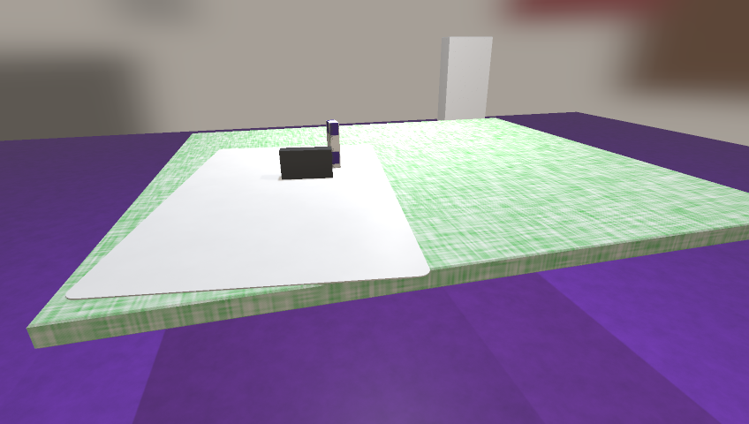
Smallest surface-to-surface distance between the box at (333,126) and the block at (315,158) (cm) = 4.1 cm
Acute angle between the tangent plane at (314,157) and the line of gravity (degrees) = 0°
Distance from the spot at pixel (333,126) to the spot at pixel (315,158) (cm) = 9.3 cm
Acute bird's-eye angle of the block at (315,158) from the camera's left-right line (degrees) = 6°
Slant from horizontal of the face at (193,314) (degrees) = 90°
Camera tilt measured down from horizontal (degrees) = 22°
